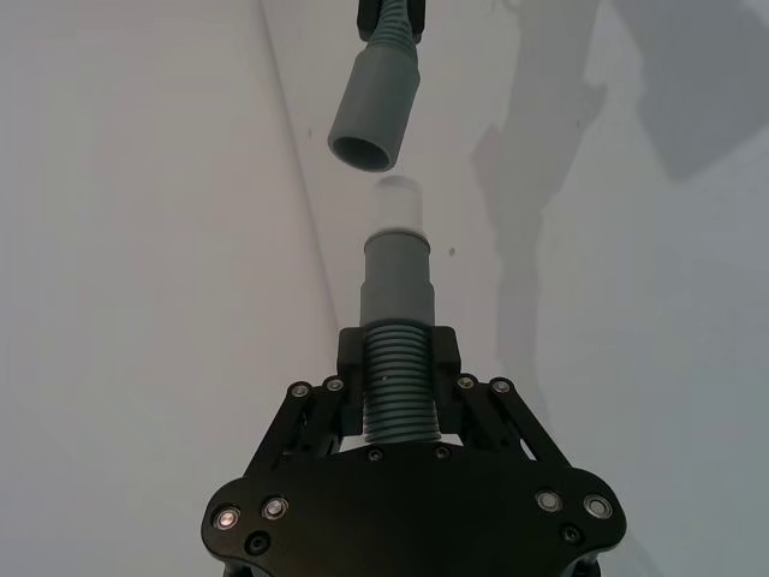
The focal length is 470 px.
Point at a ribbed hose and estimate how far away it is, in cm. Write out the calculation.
Pixel: (399, 403)
Opposite edges: (367, 384), (431, 381)
Apparent size = √((431 - 367)² + (384 - 381)²) = 64 px
Physical size ≈ 2.0 cm
Depth = focal length × physical size / apparent size = 470 × 2.0 / 64 = 14.7 cm
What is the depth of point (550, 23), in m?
0.283
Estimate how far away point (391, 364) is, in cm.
15.0
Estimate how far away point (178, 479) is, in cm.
34.2
